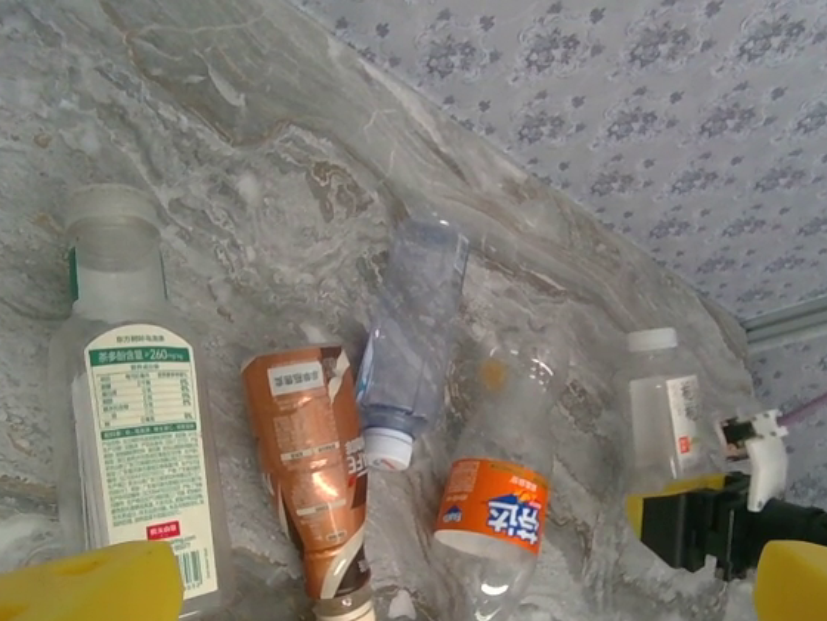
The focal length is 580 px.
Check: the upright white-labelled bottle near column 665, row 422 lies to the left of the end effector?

No.

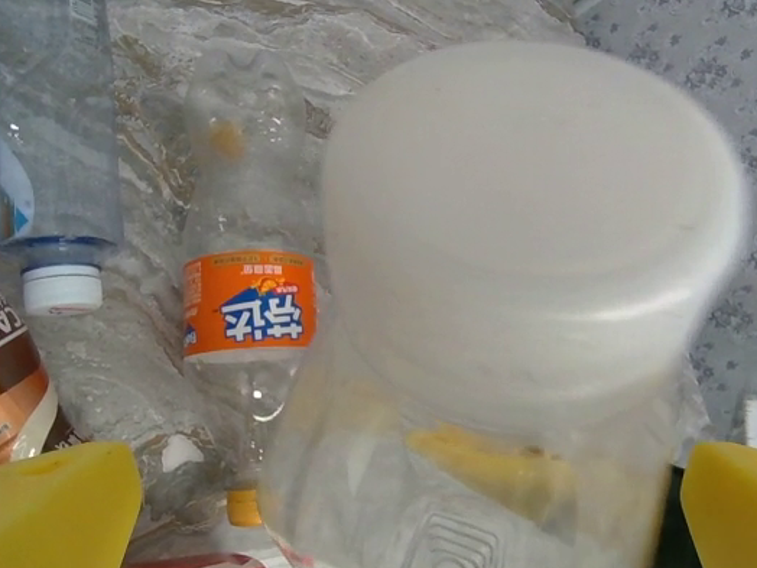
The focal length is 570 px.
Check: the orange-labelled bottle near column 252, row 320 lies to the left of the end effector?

Yes.

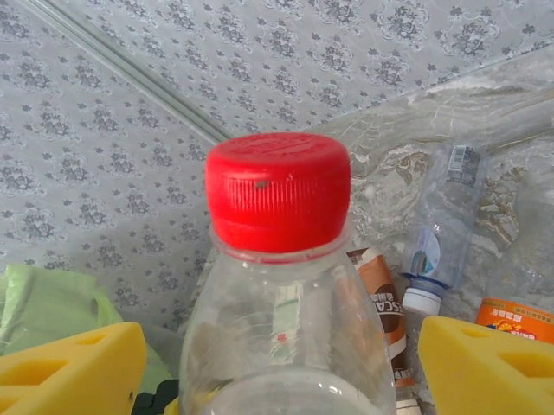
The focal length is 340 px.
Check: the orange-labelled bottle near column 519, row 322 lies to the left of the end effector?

No.

